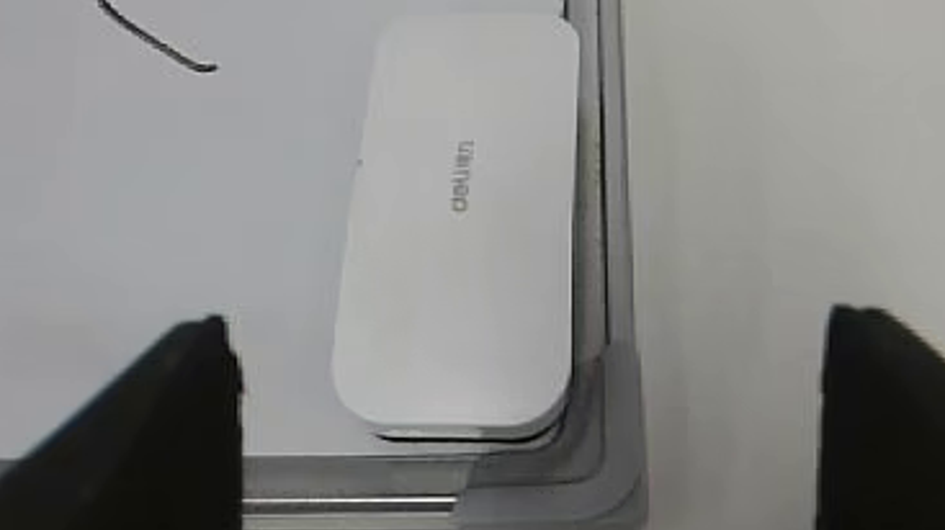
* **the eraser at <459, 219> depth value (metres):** 0.349
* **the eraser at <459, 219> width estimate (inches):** 2.5
